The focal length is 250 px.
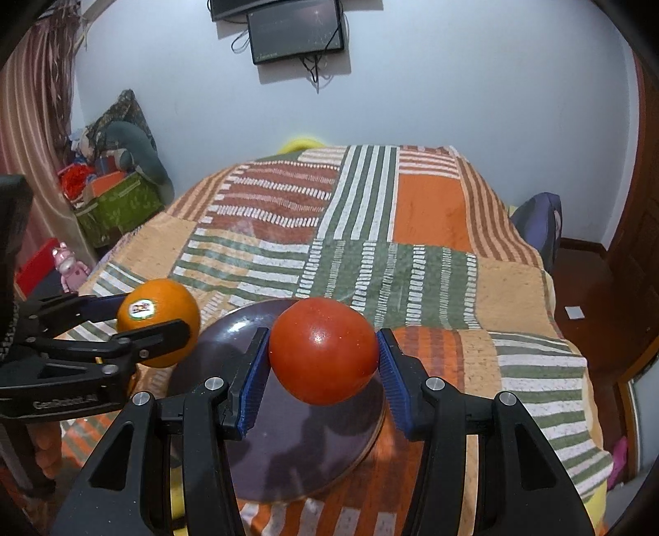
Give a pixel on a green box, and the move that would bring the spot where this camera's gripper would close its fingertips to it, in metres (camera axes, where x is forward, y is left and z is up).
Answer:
[119, 206], offset (0.914, 1.120, 0.407)

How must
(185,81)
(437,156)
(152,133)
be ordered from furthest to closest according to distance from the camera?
(152,133) > (185,81) > (437,156)

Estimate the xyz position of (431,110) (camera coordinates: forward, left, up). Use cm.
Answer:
(87.9, -48.0, 71.7)

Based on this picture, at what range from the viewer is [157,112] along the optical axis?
1.011 meters

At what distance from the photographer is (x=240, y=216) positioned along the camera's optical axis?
0.377m

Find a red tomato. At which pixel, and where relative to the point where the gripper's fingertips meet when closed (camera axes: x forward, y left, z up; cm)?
(323, 350), offset (-4.0, 0.0, 0.9)

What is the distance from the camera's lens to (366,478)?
0.429ft

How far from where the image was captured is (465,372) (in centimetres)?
18.2

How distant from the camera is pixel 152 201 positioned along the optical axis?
1.295 m

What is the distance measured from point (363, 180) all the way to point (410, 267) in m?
0.200

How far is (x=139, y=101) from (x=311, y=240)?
156.8 cm

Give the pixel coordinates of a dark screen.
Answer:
(297,31)

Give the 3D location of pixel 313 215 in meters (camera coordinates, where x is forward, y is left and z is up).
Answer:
(0.378, 0.013, 0.086)

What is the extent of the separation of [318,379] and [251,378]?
0.025 metres

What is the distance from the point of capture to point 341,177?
17.02 inches

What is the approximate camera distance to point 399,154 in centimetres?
45.9

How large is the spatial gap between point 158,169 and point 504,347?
164.4 cm

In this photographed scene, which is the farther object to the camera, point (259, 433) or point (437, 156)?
point (437, 156)

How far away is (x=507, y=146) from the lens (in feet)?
2.874

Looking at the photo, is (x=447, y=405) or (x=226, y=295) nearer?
(x=447, y=405)
